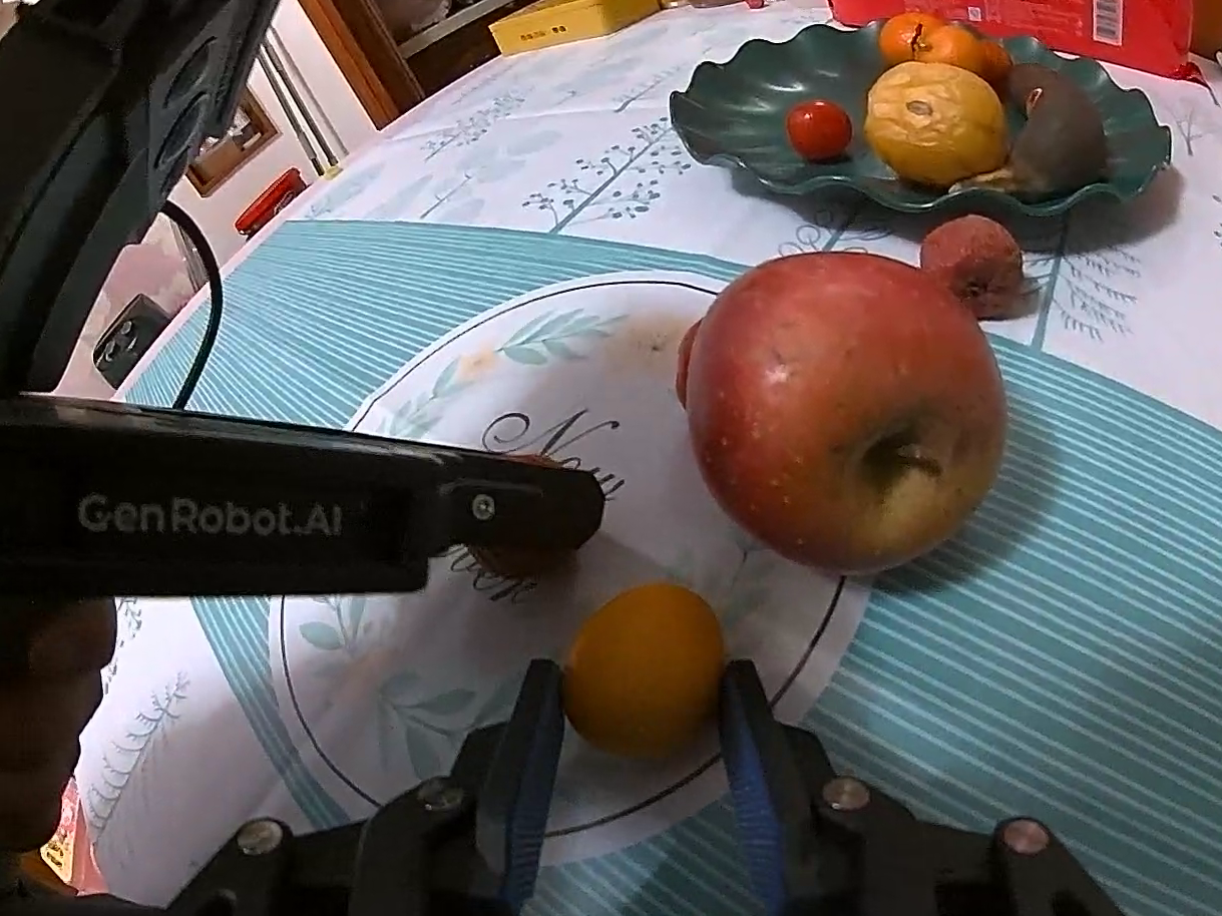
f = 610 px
The direct distance between the apple at x=840, y=390 and the orange at x=646, y=661 works out to 5.8 centimetres.
Measured across, the orange at x=646, y=661 comes to 2.9 centimetres.
For the large yellow citrus at x=935, y=119 versus the apple at x=840, y=390, closer to the camera is the apple.
